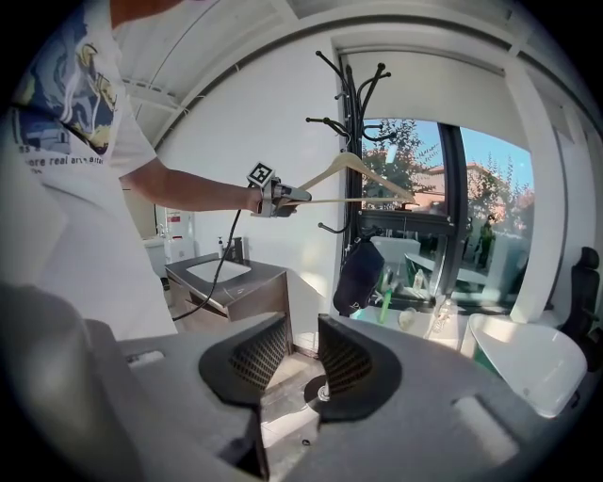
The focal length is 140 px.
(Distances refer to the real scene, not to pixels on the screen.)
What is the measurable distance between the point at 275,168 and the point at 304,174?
20.8cm

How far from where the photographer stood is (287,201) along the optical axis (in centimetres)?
42.6

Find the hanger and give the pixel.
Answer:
(353, 174)

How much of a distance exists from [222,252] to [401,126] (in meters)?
1.678

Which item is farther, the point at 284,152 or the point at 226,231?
the point at 226,231

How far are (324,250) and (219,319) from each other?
617mm

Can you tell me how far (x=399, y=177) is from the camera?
0.837m

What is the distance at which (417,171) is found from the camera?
76.9cm

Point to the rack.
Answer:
(350,95)

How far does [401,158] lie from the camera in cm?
80.2

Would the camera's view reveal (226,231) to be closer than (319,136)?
No

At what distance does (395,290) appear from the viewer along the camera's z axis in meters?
1.143

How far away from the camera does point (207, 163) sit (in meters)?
1.121

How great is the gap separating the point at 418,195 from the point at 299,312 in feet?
3.793

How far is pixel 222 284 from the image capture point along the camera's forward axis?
0.620m

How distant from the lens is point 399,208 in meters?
0.840

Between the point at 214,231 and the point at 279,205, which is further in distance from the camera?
the point at 214,231

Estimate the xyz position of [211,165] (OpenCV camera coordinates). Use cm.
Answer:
(-83.8, -71.8, 109.5)

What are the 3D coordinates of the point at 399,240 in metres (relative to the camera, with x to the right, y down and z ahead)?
(0.872, -0.018, 1.122)
